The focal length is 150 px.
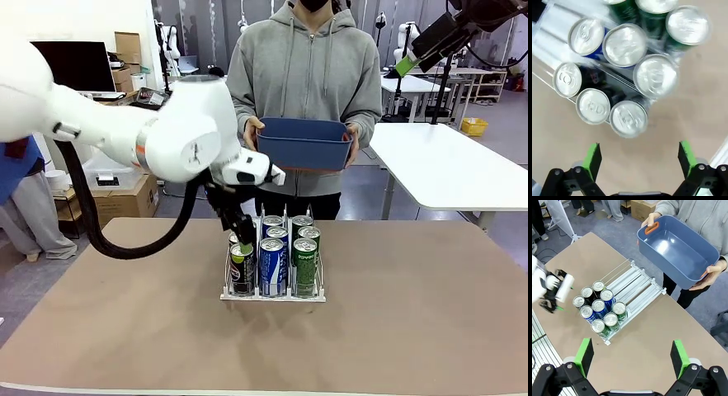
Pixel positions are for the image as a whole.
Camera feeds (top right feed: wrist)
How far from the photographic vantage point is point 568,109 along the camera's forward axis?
1.136ft

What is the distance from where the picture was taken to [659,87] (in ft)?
0.558

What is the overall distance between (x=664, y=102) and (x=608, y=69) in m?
0.142

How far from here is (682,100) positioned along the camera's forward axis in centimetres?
30.9

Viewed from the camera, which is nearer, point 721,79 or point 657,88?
point 657,88

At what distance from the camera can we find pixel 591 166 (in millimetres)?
107

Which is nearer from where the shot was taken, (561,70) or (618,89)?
(561,70)

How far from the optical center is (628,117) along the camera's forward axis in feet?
0.652

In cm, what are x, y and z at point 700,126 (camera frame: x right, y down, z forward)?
(16.5, 6.8, 31.4)

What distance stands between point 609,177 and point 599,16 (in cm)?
41.2

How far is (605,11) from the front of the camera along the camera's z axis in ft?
0.949

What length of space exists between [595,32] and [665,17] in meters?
0.090

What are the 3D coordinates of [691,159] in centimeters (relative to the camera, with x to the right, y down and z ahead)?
(4.9, 5.0, 10.4)

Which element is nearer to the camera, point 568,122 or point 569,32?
point 569,32

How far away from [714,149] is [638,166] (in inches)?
7.99

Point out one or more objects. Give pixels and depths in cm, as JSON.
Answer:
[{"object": "silver can tops", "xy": [629, 118], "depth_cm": 19.9}]

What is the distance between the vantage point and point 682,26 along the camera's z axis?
0.497 feet

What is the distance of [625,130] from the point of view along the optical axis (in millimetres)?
204
